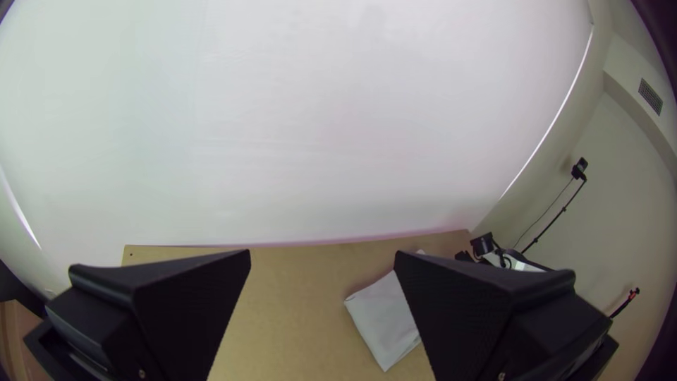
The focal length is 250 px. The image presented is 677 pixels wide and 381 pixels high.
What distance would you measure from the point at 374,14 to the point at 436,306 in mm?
383

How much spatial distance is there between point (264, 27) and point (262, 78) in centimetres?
7.8

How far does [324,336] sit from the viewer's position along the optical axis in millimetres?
462

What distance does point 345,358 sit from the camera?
43.5cm

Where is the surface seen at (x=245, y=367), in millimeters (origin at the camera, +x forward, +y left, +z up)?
(363, 150, -333)

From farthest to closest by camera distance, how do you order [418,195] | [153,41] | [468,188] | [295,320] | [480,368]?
[468,188]
[418,195]
[295,320]
[153,41]
[480,368]

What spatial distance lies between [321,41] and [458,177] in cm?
59.6

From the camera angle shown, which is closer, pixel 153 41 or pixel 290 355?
pixel 153 41

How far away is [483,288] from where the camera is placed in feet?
0.16

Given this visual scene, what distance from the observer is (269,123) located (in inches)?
14.86

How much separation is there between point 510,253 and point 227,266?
65.6cm

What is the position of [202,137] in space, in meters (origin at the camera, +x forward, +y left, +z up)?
(0.352, 0.194, 0.091)

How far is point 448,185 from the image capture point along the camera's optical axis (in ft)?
2.26

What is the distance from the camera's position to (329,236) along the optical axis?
2.181ft

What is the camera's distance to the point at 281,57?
0.31 metres

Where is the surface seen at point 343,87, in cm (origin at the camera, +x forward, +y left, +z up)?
(37.1, -3.2, 17.4)

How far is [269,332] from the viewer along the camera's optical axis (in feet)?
1.42

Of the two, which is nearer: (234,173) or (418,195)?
(234,173)

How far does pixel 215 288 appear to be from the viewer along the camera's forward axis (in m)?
0.07

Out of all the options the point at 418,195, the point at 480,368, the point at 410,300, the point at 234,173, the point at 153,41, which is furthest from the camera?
the point at 418,195

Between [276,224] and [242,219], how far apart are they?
0.270ft

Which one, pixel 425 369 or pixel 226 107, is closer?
pixel 226 107

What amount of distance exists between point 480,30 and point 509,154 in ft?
1.85
